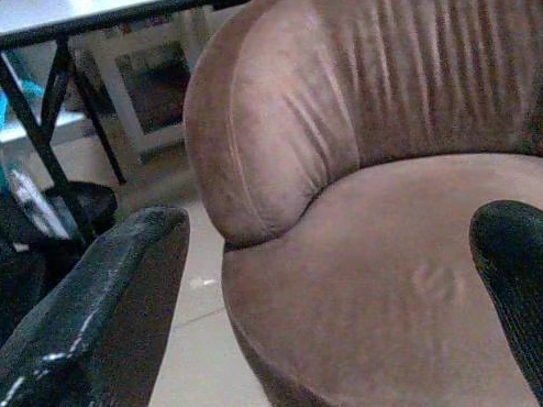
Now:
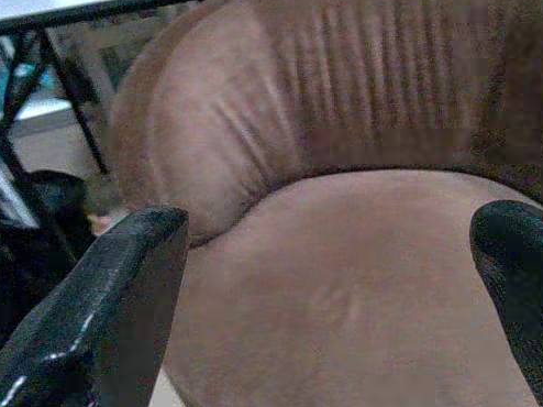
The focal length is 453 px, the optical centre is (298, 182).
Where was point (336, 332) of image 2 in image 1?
[447, 308]
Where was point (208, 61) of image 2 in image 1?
[275, 52]
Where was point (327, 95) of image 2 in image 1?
[385, 83]
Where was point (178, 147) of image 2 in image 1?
[257, 138]
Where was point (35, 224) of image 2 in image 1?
[68, 235]
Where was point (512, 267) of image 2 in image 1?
on the gripper
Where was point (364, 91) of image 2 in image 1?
[421, 79]
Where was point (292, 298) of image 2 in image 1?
[392, 279]
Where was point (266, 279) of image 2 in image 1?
[359, 264]
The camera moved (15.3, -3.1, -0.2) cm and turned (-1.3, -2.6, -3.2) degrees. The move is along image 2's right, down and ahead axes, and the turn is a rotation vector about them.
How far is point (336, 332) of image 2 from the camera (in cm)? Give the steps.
Match in image 1: (447, 308)
Lens distortion: small
Corrected for the turn = (447, 308) rotated by (1.3, 2.6, 3.2) degrees = (462, 308)
Shift in x = 462 - 336 = 126 px
Pixels from centre = 462 - 298 = 164 px
Depth = (focal length * move right - pixels from centre * move ahead) / shift = (453 * 15.3 - 164 * (-0.2)) / 126 = (6930.9 - (-32.8)) / 126 = 6963.7 / 126 = 55.3 cm
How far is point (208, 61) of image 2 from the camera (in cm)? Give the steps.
Match in image 1: (275, 52)
Lens distortion: small
Corrected for the turn = (275, 52) rotated by (1.3, 2.6, 3.2) degrees = (303, 40)
Shift in x = 303 - 208 = 95 px
Pixels from centre = 303 - 298 = 5 px
Depth = (focal length * move right - pixels from centre * move ahead) / shift = (453 * 15.3 - 5 * (-0.2)) / 95 = (6930.9 - (-1)) / 95 = 6931.9 / 95 = 73.0 cm
